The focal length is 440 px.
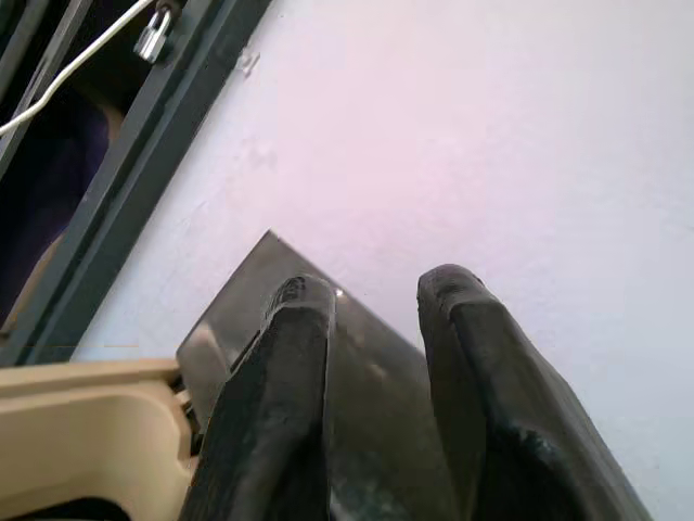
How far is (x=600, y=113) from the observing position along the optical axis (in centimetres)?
34.1

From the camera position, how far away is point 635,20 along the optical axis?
1.105 ft

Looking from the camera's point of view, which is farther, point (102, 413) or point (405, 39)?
point (405, 39)

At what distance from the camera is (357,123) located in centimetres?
45.7

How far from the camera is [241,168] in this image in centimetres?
52.1

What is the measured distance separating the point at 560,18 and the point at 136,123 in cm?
48.5

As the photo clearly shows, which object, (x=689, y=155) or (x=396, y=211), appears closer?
(x=689, y=155)

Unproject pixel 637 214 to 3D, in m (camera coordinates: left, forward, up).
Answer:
(-0.214, 0.320, 0.030)

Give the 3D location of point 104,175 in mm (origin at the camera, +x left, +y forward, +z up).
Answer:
(325, 588, 107)

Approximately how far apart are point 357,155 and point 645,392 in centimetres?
31.7

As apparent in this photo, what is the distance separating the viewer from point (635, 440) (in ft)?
0.998

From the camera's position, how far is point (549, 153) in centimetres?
35.8

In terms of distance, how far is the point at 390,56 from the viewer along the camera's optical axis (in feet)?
1.466

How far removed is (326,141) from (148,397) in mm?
301

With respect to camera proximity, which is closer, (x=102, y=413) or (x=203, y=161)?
(x=102, y=413)

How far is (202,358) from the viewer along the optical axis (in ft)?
1.005

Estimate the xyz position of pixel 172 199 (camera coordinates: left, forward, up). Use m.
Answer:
(0.224, 0.566, 0.072)

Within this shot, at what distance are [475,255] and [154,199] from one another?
43.9 centimetres

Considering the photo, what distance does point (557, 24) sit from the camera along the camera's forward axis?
367mm

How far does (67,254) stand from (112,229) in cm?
8.9

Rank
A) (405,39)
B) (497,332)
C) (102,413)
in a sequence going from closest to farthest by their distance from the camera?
(497,332)
(102,413)
(405,39)

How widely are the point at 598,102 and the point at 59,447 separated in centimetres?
45.3

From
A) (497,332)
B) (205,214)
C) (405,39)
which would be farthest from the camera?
(205,214)
